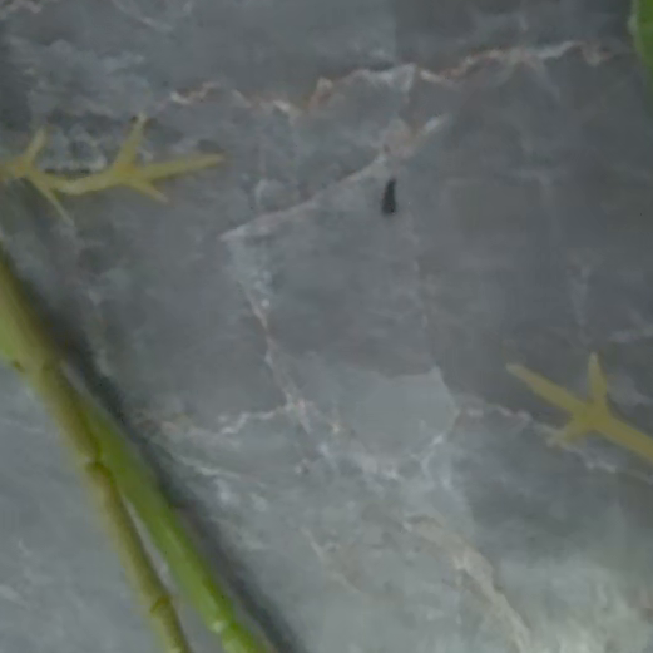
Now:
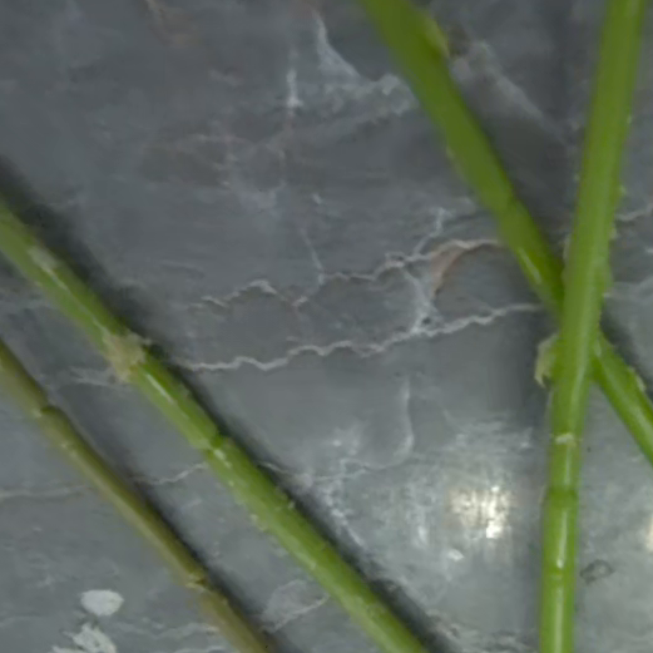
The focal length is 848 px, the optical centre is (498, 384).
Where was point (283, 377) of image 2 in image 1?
out of view
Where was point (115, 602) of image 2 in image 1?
out of view
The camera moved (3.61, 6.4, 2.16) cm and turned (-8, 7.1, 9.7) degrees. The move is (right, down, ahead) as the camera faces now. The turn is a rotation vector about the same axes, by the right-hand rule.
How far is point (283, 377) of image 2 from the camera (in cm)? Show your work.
Same point in image 1: out of view, so can't triangulate
Estimated depth: about 12.5 cm
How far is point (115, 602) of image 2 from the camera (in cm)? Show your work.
Same point in image 1: out of view, so can't triangulate
Estimated depth: about 14.8 cm
